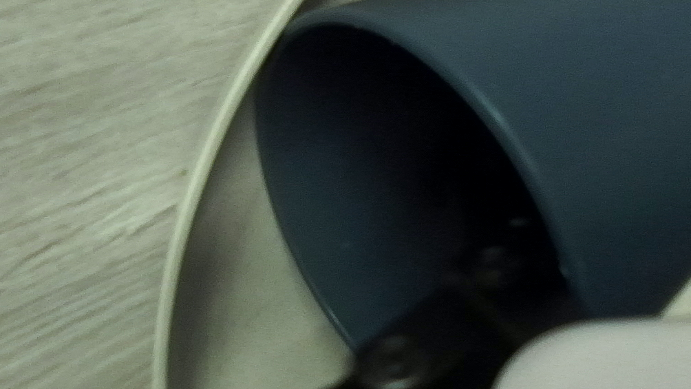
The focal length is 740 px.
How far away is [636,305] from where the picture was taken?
0.410 feet

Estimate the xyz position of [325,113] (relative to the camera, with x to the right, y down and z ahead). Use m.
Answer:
(-0.005, -0.019, 0.171)

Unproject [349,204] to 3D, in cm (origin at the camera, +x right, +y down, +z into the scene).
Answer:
(0.1, 0.2, 18.4)

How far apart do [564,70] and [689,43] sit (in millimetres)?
32

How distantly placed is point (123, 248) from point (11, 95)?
0.041 m

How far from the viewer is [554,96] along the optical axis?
0.115 m

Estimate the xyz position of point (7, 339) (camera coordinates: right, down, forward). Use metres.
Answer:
(-0.069, 0.029, 0.158)

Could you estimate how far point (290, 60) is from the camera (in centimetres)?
15.8

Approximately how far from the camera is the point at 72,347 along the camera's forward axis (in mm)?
166

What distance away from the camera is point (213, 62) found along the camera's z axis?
0.161 metres

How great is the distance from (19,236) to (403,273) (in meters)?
0.090

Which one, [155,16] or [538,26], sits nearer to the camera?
[538,26]

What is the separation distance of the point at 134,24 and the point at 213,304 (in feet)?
0.219

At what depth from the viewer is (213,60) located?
6.33 inches

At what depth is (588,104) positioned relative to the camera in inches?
4.61

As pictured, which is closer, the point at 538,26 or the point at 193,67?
the point at 538,26

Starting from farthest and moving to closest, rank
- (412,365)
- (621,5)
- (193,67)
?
1. (193,67)
2. (621,5)
3. (412,365)

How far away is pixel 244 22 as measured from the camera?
162mm

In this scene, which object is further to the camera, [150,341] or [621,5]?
[150,341]

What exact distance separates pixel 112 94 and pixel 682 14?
0.112 m

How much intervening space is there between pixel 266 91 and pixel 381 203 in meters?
0.046

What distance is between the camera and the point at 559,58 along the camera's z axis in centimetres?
11.9

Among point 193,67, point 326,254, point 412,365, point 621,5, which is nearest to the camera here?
point 412,365
